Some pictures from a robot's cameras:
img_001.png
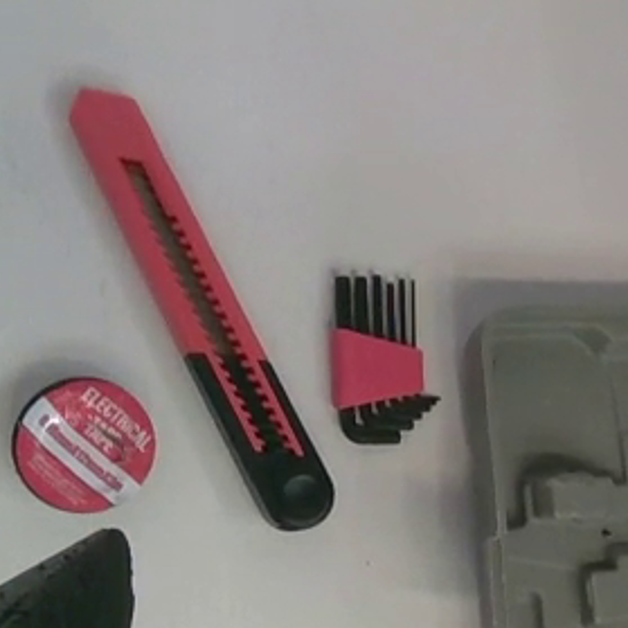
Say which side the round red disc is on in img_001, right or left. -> left
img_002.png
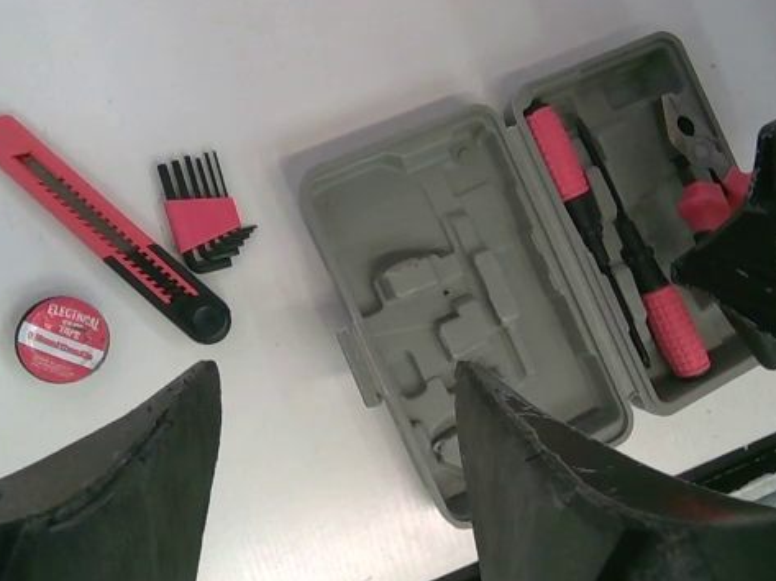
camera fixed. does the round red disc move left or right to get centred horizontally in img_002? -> right
